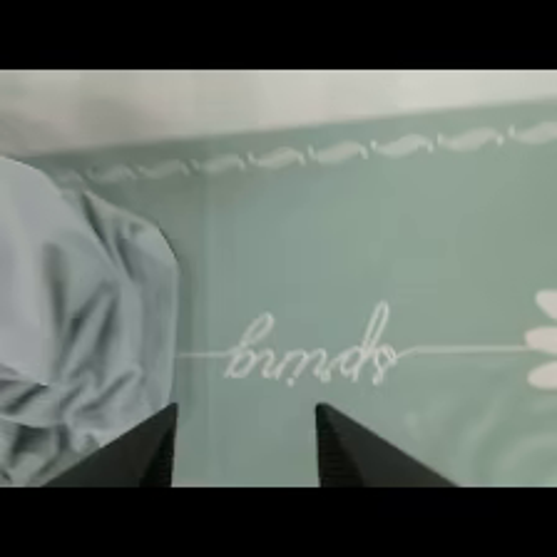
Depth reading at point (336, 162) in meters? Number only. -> 0.329
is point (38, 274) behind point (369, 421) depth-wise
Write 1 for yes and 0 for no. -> 1
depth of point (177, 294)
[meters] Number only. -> 0.352
